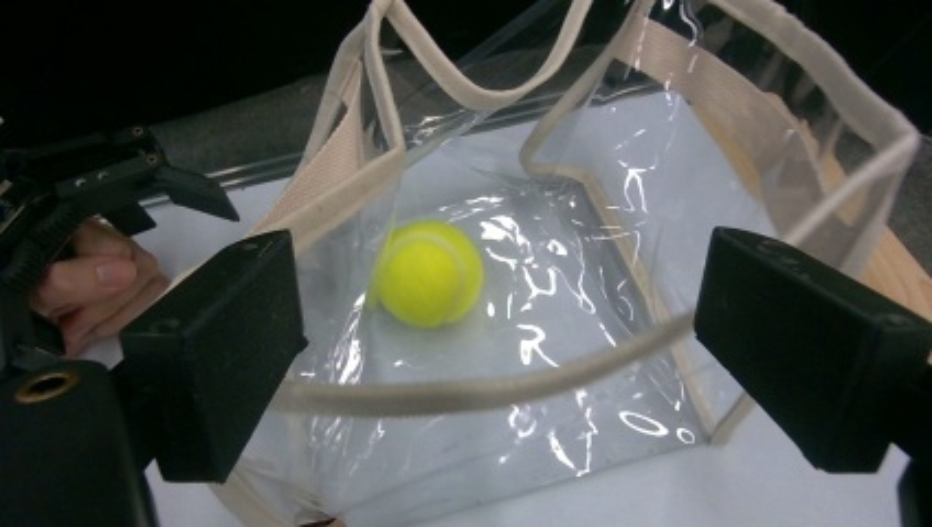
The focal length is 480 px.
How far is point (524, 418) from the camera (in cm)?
29.2
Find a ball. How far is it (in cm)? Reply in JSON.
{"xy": [429, 271], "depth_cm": 28.1}
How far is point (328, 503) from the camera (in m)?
0.27
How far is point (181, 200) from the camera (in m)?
0.25
